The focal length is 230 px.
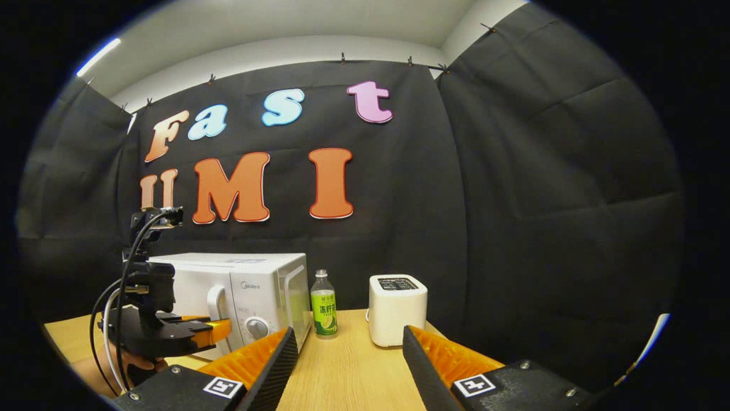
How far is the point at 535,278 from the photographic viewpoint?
527mm

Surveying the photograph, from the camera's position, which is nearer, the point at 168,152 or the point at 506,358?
the point at 506,358

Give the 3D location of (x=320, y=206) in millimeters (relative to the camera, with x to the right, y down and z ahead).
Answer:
(-159, 4, 789)

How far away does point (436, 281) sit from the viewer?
2.578ft

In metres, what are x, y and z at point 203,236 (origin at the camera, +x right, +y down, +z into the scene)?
(-0.655, 0.125, 0.734)

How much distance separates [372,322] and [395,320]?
0.259 ft

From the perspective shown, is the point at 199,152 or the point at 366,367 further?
the point at 199,152

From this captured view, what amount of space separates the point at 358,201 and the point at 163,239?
91.6 centimetres

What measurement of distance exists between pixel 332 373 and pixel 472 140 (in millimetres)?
998

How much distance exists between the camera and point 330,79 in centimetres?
87.8

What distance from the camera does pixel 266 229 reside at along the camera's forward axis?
2.497ft

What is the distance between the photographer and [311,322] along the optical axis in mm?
544

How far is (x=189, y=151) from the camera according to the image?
0.763 meters

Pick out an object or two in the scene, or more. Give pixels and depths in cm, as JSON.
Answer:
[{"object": "white toaster", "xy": [398, 309], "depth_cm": 40.6}, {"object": "microwave", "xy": [261, 288], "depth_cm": 30.3}, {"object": "green-labelled bottle", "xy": [322, 313], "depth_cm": 48.6}]

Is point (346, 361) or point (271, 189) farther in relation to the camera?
point (271, 189)

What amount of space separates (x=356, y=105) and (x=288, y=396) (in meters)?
1.055

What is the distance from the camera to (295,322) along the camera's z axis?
391 mm

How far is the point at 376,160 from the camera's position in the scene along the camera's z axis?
83.5 cm
